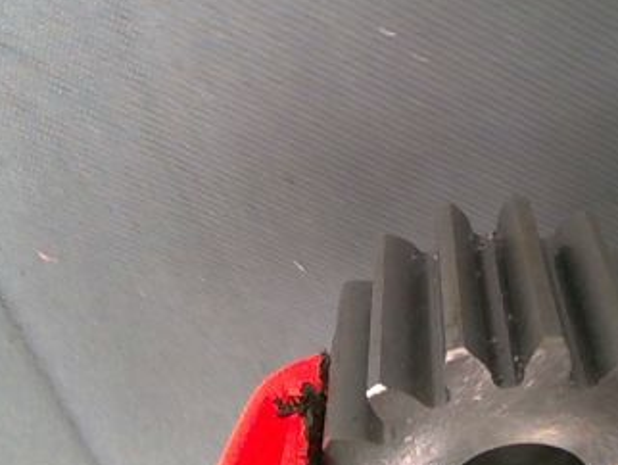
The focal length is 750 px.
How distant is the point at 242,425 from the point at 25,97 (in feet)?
0.225

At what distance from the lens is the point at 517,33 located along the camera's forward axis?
0.334ft

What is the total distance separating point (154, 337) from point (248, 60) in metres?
0.058

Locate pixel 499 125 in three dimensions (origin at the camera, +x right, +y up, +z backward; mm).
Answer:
(29, 16, -110)

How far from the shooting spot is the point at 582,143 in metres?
0.109

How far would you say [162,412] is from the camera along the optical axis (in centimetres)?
15.4

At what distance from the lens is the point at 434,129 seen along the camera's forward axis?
0.112m

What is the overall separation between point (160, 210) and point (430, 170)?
45 mm

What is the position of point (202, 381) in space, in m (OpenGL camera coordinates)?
(-0.020, -0.028, -0.148)

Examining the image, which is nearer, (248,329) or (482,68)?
(482,68)

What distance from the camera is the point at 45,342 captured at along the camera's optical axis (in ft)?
0.489

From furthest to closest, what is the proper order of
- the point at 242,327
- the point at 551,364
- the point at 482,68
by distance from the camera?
the point at 242,327
the point at 482,68
the point at 551,364

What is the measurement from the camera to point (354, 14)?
4.12 inches

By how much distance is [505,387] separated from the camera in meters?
0.068

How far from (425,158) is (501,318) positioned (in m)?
0.046

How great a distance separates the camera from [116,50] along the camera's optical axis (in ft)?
0.375

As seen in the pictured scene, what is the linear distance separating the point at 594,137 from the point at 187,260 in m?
0.071

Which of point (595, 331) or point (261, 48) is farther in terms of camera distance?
point (261, 48)

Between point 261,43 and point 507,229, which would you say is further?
point 261,43

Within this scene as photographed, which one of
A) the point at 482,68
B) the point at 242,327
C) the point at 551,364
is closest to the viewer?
the point at 551,364

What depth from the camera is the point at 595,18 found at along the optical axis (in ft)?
0.323

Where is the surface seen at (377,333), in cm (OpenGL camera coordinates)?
(0.7, -1.0, -7.4)
